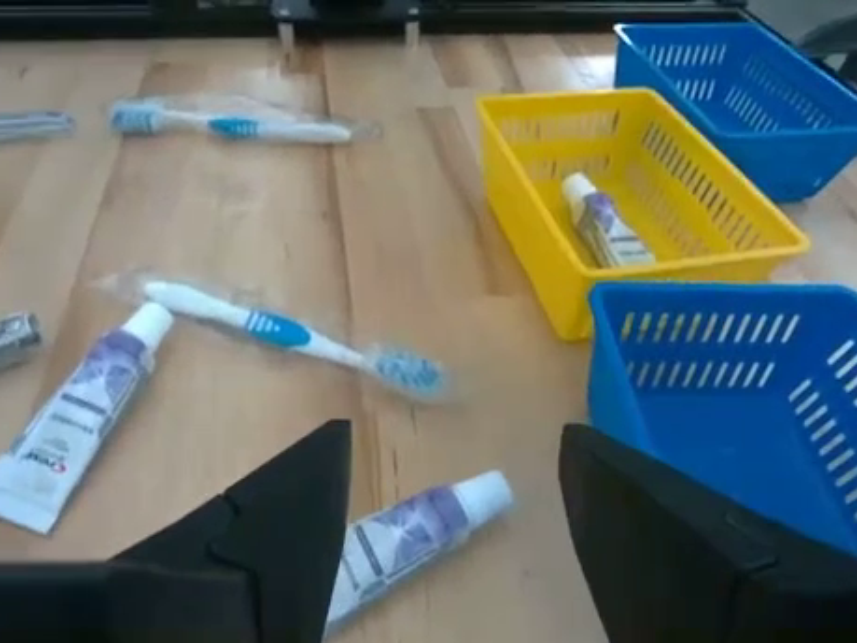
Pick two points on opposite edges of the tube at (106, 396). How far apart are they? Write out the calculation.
Physical size ≈ 9.9 cm
Endpoints: (3, 518), (171, 322)
Size in pixels = √((171 - 3)² + (518 - 322)²) = 258 px
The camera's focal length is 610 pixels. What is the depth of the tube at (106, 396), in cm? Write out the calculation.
Depth = focal length · physical size / size in pixels = 610 · 9.9 / 258 = 23.4 cm
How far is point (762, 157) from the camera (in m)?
0.340
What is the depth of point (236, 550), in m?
0.061
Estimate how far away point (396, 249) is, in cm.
33.5
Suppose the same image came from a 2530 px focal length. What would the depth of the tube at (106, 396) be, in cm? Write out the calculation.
Depth = focal length · physical size / size in pixels = 2530 · 9.9 / 258 = 97.1 cm
